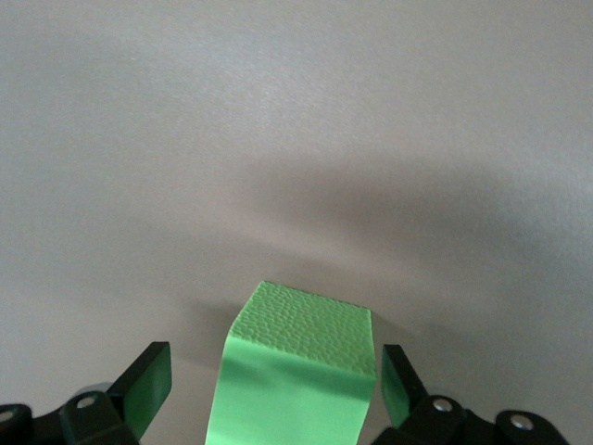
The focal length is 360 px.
[request] If I'm looking through this camera, how far away is pixel <44, 193>?
[reply] That's 0.195 m.
[request] The green cube at pixel <294, 371> further away than pixel <278, 42>? Answer yes or no.
[reply] no
[request] Estimate the camera's range to pixel <1, 298>.
[reply] That's 0.215 m.
[request] Is the distance from the camera to pixel <433, 429> greater than the distance to pixel <416, 215>? Answer yes or no.
[reply] no
[request] Depth of pixel <417, 425> from the viewer?
[reply] Roughly 0.095 m from the viewpoint.
[request] Say the depth of pixel <36, 127>.
[reply] The camera is 0.187 m from pixel <36, 127>.
